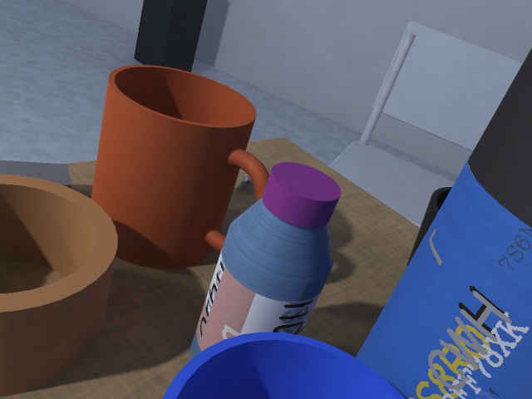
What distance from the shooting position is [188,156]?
0.25 m

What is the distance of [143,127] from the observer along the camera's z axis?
24.5cm

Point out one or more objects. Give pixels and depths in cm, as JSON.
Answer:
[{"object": "bottle", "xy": [272, 259], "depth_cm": 19.0}]

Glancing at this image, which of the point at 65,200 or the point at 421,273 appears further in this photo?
the point at 65,200

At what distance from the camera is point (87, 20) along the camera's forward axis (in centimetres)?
348.9

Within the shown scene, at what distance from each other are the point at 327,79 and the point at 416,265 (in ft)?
10.21

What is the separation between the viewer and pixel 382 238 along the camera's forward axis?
15.90 inches

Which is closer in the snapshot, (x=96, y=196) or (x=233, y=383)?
(x=233, y=383)

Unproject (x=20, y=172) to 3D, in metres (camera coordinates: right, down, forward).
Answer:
(-0.152, -0.017, 0.298)

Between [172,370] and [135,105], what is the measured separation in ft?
0.43

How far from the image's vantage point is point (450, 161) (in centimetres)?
300.5

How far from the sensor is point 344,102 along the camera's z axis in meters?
3.14

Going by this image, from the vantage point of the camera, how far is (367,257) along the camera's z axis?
37.1 centimetres

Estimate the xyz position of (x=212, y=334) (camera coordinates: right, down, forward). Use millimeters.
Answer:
(-24, 61, 217)

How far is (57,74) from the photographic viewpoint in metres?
2.48

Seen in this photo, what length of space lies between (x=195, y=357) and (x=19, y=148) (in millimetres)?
1901

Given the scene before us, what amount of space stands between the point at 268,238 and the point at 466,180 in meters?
0.08

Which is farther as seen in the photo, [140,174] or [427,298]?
[140,174]
